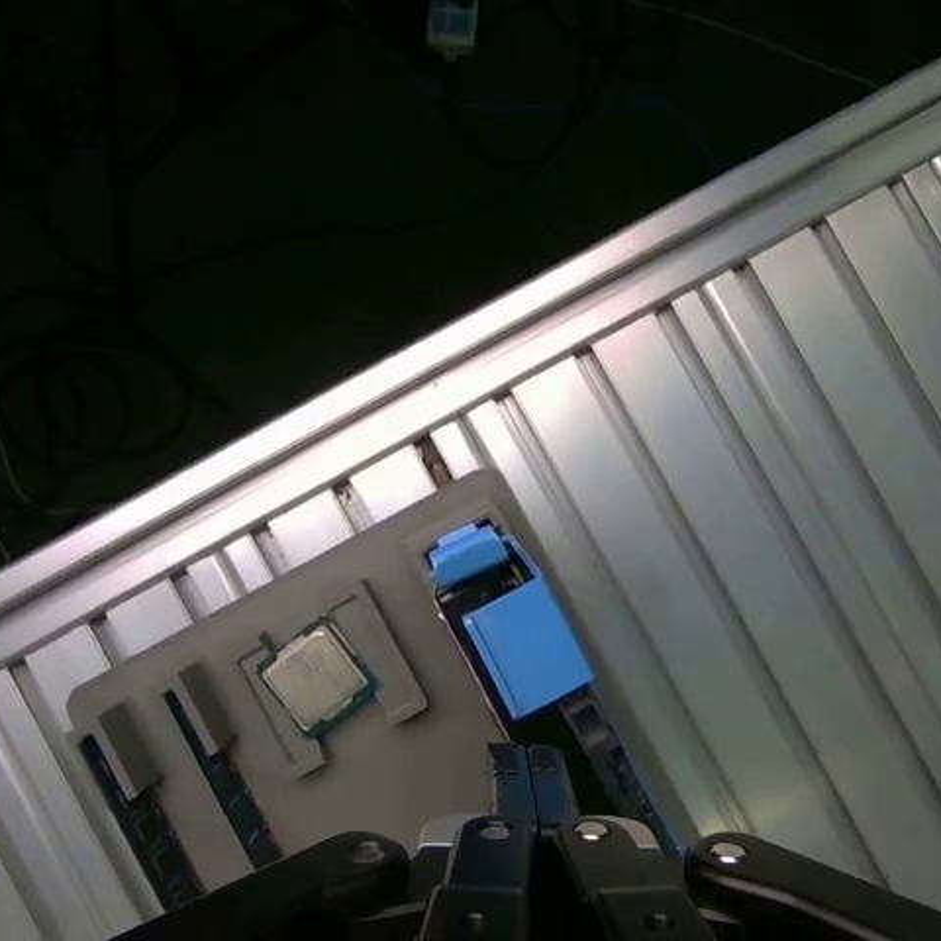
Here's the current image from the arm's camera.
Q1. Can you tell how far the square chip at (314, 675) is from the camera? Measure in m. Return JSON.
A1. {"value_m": 0.310}

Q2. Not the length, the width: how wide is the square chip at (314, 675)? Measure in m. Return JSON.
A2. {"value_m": 0.035}

